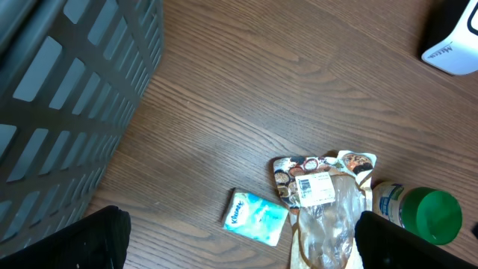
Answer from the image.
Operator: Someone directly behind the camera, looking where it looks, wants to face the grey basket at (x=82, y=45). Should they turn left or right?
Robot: left
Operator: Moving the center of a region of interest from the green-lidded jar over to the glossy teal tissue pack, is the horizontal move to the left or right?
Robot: left
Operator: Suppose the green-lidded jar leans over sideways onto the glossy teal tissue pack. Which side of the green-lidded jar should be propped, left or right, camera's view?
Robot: left
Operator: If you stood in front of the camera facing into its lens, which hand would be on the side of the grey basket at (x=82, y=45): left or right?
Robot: right
